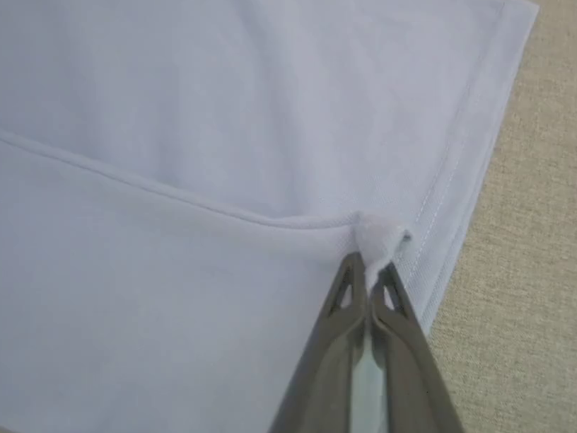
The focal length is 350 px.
The z-distance from the camera to point (202, 260) is one hundred fifty-two millimetres.
The distance of point (500, 124) from the garment at pixel (183, 154) is about one hundred forty-nine millimetres.
Between point (484, 428) and point (202, 260), the distance is one hundred thirty-one millimetres.
Of the garment at pixel (183, 154) and point (121, 46), the one with the larger depth is point (121, 46).
The distance from point (313, 287) to point (121, 46) is one hundred fifty-nine millimetres.
Along the camera's viewing axis, point (179, 20) is one hundred ninety-seven millimetres out.
